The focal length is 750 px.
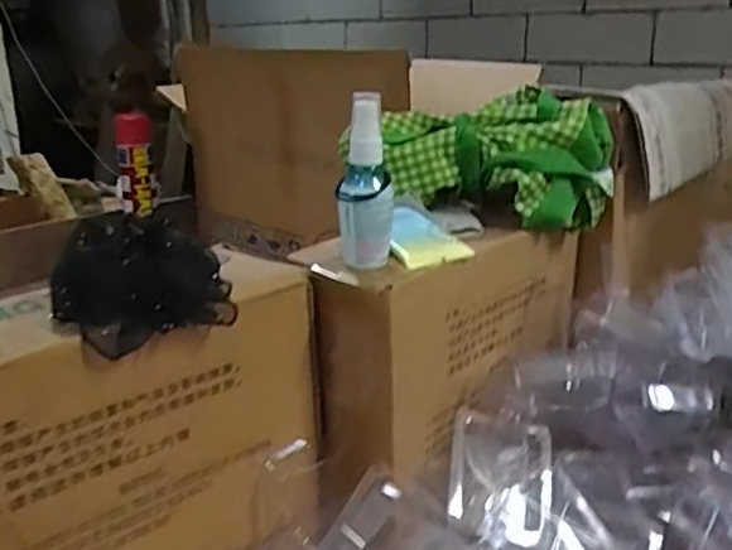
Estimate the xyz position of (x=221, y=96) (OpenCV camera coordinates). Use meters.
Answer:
(-0.274, -0.339, 1.416)

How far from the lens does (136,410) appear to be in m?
0.46

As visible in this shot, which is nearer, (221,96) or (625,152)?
(625,152)

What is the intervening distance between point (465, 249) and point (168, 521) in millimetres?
284

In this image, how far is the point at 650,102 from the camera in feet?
2.20

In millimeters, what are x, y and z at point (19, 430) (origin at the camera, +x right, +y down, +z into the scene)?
(-191, 86, 411)

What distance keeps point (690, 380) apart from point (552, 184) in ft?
0.68

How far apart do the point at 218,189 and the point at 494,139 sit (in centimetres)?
92.0

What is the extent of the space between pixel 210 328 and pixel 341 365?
0.392 ft

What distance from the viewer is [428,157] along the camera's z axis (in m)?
0.64

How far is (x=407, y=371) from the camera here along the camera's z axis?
0.54 m

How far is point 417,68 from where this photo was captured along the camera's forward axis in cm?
110.2

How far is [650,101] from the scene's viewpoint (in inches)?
26.52

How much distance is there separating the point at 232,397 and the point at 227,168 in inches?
37.87

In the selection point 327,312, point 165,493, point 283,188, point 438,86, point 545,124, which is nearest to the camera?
point 165,493

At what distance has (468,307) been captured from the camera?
0.58 meters

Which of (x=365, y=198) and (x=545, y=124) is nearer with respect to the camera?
(x=365, y=198)

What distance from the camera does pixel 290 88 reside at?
1233mm

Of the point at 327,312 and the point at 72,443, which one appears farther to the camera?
the point at 327,312

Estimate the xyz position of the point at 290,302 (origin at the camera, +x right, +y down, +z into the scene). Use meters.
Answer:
(-0.053, 0.019, 0.522)

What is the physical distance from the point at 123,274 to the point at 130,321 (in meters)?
0.03

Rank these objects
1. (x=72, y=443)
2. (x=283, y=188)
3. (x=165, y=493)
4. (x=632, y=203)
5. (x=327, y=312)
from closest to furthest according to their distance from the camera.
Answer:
(x=72, y=443), (x=165, y=493), (x=327, y=312), (x=632, y=203), (x=283, y=188)

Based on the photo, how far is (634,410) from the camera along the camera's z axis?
644mm
